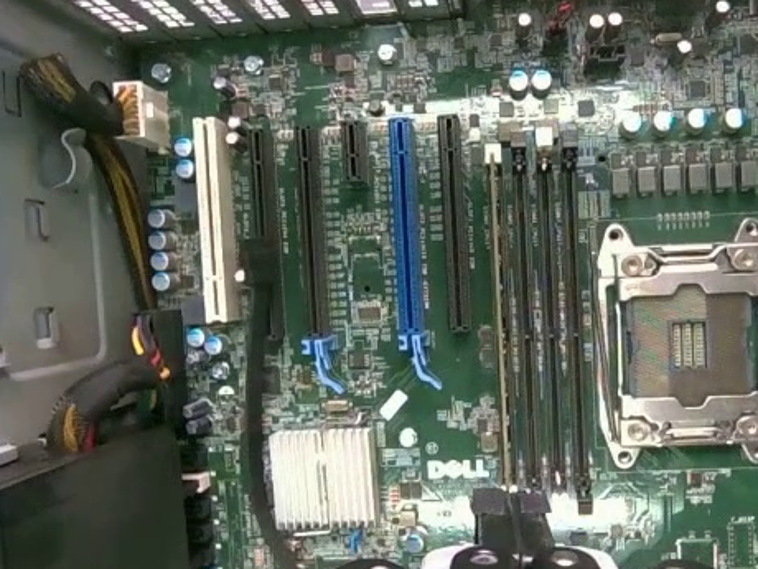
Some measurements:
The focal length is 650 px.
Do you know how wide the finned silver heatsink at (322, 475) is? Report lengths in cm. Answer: Around 5 cm
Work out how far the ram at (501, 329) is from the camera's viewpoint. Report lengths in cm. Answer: Around 28 cm
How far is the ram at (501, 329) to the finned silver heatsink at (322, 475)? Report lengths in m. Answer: Around 0.10 m
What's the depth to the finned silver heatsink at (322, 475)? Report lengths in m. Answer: Around 0.28 m
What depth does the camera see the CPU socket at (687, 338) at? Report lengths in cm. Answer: Around 27 cm
